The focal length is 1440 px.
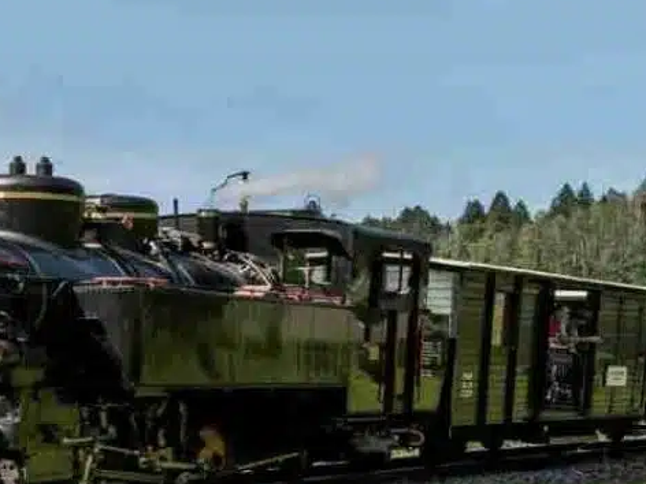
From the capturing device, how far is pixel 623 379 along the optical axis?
79.5 ft

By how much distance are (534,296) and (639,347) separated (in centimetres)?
380

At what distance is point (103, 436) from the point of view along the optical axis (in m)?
14.1

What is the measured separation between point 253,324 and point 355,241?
8.48ft

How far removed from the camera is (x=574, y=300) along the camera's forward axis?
23.0 meters

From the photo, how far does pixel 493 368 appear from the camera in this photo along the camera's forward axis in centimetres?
2087

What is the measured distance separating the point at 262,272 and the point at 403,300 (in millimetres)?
2303

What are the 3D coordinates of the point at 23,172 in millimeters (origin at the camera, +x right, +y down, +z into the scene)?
(-3039, -710, 15413)

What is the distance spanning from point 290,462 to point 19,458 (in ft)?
19.2

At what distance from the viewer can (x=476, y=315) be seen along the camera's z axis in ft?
67.0

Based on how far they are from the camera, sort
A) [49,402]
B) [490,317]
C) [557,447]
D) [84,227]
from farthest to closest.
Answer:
[557,447], [490,317], [84,227], [49,402]

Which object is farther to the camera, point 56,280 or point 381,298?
point 381,298

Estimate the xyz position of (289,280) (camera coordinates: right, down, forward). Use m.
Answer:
(-0.38, 0.46, 17.06)

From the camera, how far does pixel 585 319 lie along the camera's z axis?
23.1m

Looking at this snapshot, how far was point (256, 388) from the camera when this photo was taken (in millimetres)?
15542

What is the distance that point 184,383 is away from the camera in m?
14.3

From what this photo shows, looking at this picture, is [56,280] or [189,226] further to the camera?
[189,226]

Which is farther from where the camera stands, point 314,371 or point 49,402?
point 314,371

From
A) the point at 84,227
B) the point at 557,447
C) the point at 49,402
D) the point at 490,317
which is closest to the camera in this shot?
the point at 49,402

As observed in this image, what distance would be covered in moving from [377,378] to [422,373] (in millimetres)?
1184

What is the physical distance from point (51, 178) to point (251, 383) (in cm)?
293

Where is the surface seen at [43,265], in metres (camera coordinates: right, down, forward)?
(-2.66, 0.23, 14.41)

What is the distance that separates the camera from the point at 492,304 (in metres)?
20.6
